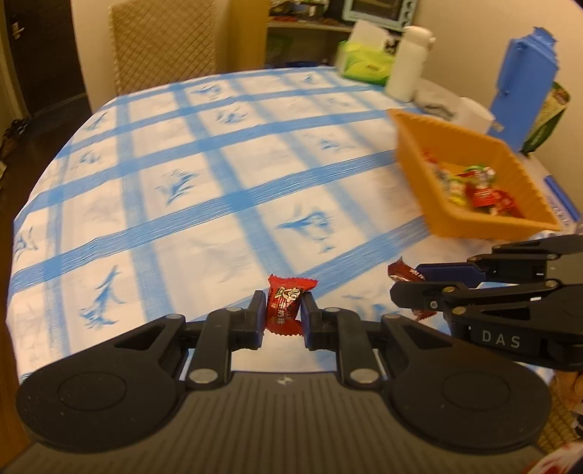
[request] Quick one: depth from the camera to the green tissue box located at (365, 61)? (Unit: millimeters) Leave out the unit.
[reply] 543
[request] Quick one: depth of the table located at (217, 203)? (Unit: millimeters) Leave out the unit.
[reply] 290
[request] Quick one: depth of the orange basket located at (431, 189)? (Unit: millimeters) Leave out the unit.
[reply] 274
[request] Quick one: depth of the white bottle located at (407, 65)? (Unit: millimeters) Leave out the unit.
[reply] 480
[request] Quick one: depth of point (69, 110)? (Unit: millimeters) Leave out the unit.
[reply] 1715
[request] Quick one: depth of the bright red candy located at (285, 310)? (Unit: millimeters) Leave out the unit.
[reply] 149
